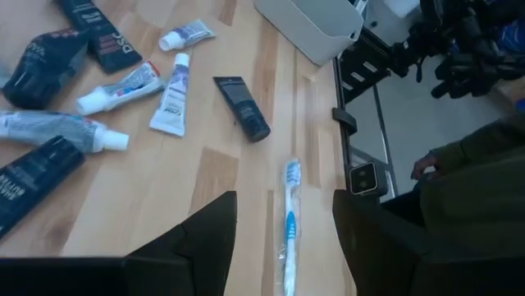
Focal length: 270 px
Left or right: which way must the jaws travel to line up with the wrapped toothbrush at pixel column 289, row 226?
Looks like right.
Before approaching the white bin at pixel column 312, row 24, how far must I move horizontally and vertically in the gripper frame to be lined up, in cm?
To center the white bin at pixel column 312, row 24 on the tool axis, the gripper moves 7.4 cm right and 10.6 cm up.
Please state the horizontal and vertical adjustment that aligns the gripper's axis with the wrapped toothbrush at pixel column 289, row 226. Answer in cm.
It's 1.9 cm right and 13.8 cm down in the gripper's frame.
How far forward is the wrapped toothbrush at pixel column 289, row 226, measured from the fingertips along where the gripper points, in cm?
Around 17.1 cm forward.
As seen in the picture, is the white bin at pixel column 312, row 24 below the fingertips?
No.
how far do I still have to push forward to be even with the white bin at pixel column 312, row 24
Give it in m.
It's 0.428 m.
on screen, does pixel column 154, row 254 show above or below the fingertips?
Pixel column 154, row 254 appears below the fingertips in the image.
